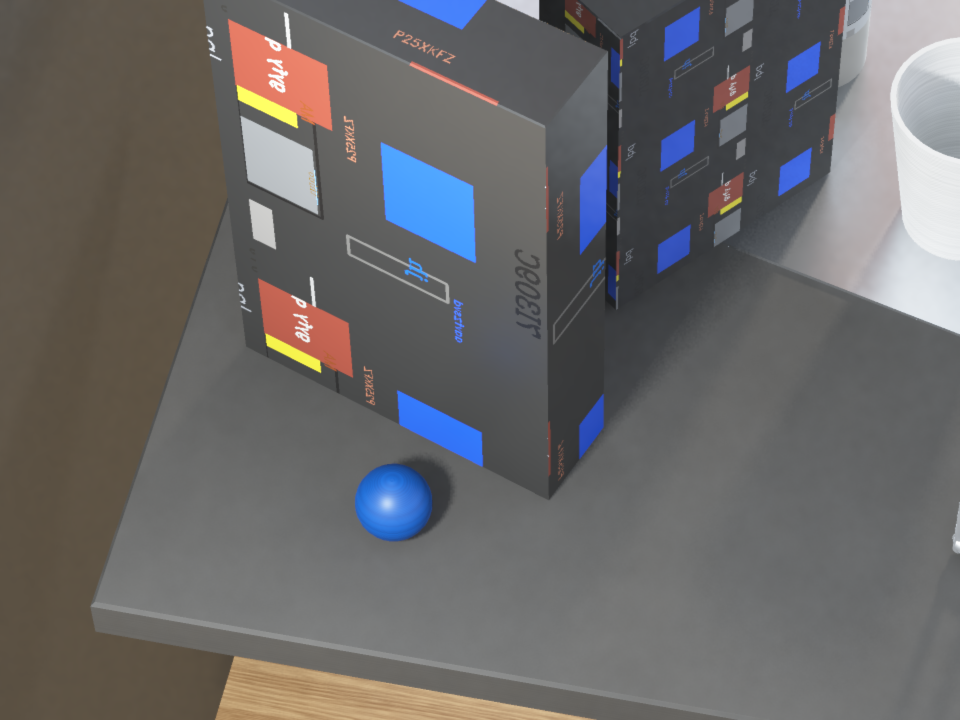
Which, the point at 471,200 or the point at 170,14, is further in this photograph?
the point at 170,14

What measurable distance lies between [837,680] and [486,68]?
0.373 metres

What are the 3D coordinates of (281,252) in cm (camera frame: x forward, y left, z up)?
(179.5, 10.1, 5.5)

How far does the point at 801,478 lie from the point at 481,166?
0.973 ft

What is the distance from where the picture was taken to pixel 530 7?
2028 millimetres

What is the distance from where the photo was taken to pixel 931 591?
5.858 ft

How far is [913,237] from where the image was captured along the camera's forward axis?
191.7 centimetres

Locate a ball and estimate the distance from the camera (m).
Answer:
[393, 502], 1.781 m

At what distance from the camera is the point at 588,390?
180.2 cm

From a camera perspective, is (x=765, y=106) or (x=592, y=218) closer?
(x=592, y=218)

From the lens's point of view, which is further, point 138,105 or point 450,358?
point 138,105

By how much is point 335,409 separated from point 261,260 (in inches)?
3.89

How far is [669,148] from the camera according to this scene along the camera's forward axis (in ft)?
5.967

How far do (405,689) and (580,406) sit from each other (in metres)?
0.937

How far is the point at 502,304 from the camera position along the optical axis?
1.712 metres

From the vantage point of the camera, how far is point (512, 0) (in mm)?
2031

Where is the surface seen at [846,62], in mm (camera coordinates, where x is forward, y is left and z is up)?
(1973, -206, 167)

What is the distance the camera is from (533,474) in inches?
71.37
